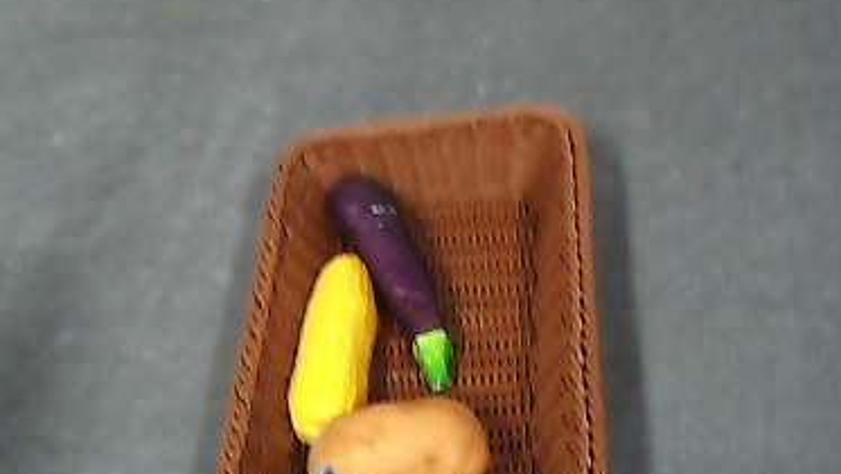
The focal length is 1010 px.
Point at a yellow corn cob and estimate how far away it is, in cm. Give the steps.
Position in the image: (334, 344)
Endpoints: (299, 344), (371, 355)
Size in the image = sqrt((371 - 299)**2 + (355 - 344)**2) = 73 px
True size ~ 4.0 cm
Distance from the camera = focal length * true size / size in the image = 1010 * 4.0 / 73 = 55.3 cm
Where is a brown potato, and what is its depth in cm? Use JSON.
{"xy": [397, 452], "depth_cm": 49.8}
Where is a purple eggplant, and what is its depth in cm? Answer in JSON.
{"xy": [386, 242], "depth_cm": 60.2}
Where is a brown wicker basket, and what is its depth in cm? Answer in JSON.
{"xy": [533, 220], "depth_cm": 63.5}
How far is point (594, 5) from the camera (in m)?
0.765
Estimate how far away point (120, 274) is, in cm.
71.4
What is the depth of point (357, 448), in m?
0.502
